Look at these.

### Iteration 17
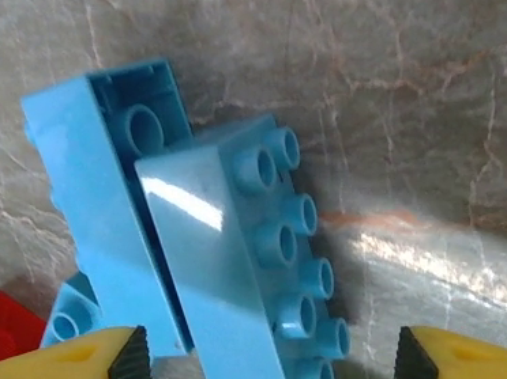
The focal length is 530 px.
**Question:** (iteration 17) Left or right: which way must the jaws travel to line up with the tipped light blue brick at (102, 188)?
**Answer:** Left, I think.

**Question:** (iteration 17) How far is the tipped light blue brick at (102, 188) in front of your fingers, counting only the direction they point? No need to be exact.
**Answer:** 0.03 metres from the fingertips.


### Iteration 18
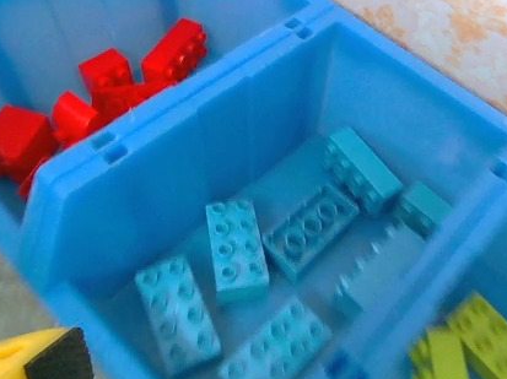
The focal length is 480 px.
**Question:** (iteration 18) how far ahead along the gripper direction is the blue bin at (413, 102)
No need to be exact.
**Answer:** Estimated 0.22 metres.

